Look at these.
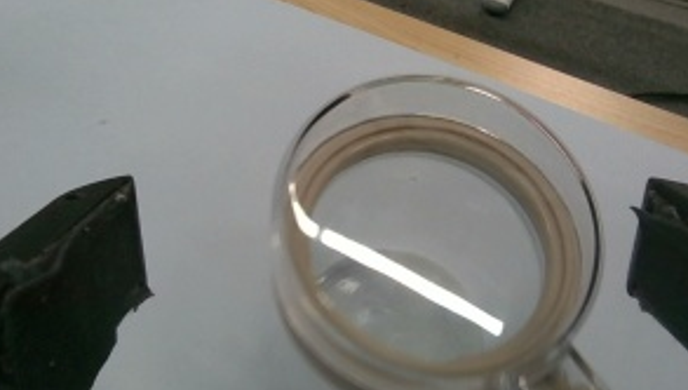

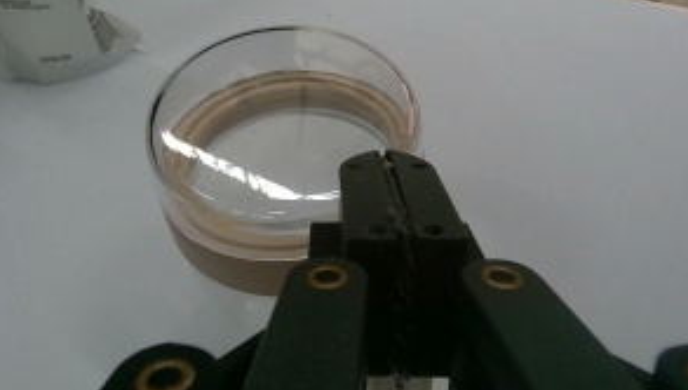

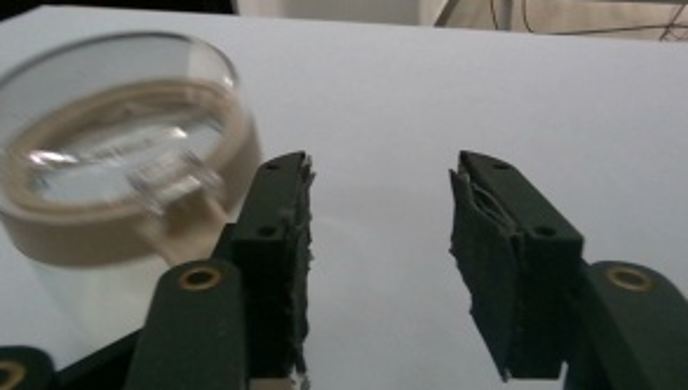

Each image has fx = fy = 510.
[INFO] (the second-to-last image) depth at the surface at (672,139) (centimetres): 28.3
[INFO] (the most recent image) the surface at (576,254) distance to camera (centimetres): 7.3
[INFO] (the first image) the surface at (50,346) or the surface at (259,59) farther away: surface at (259,59)
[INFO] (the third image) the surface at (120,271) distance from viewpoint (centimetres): 13.5
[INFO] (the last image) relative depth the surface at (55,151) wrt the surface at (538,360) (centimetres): 8.4
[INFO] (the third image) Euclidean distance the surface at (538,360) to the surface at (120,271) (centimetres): 10.5
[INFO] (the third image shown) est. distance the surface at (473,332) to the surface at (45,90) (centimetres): 18.1
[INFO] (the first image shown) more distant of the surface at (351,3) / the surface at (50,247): surface at (351,3)
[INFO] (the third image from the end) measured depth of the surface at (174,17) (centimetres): 30.8
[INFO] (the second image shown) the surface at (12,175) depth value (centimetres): 28.4
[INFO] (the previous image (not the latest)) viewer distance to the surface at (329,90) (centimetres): 17.0
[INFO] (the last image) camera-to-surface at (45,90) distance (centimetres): 17.6
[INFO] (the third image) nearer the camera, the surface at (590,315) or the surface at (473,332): surface at (590,315)
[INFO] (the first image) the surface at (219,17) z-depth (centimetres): 31.0
